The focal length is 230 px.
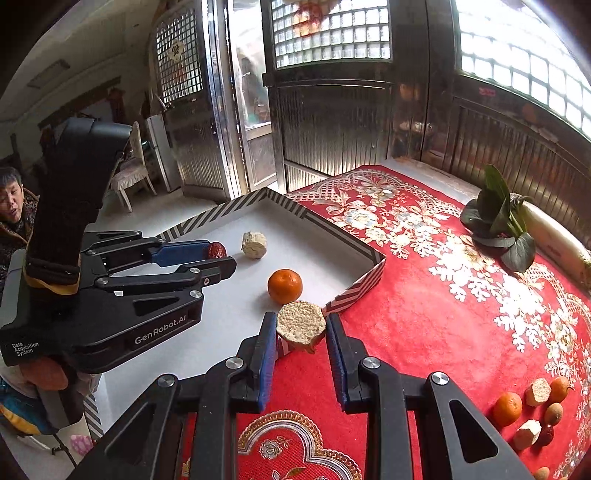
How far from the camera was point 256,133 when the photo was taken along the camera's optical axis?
181.6 cm

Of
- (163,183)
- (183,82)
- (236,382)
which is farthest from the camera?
(163,183)

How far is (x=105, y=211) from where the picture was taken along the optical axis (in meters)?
2.337

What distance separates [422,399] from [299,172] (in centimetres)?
116.4

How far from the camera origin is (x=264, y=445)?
0.129 meters

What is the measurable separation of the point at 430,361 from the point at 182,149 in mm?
2443

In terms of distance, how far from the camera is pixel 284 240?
0.295 meters

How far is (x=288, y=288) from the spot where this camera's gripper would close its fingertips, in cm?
8.2

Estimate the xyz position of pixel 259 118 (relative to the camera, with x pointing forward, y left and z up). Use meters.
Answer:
(1.791, 0.349, 1.337)

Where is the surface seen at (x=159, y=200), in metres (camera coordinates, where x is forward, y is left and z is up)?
(2.247, 1.613, 0.730)

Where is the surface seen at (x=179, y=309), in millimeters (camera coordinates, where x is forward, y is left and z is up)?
(103, 60, -24)

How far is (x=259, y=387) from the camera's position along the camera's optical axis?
0.070 metres

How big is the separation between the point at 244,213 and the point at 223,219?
35 mm

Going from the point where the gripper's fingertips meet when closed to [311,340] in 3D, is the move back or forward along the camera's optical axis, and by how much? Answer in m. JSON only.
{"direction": "back", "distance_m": 0.023}

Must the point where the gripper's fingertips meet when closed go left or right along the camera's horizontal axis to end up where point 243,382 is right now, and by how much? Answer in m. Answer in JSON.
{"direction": "left", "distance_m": 0.021}

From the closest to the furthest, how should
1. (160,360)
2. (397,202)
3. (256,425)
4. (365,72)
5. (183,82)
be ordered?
1. (256,425)
2. (160,360)
3. (397,202)
4. (365,72)
5. (183,82)

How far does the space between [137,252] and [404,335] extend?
0.240m

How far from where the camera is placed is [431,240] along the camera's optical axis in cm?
28.4

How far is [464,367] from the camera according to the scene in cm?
15.4

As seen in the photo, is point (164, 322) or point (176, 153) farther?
point (176, 153)

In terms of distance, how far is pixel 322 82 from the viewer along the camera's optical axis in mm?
664

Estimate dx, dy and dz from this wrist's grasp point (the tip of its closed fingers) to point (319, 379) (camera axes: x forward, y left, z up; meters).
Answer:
(0.040, -0.017, -0.060)

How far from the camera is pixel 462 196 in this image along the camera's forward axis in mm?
382

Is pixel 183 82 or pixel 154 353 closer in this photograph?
pixel 154 353

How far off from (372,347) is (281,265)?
0.137 m

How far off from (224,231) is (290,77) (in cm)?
89.1

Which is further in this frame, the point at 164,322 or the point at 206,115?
the point at 206,115
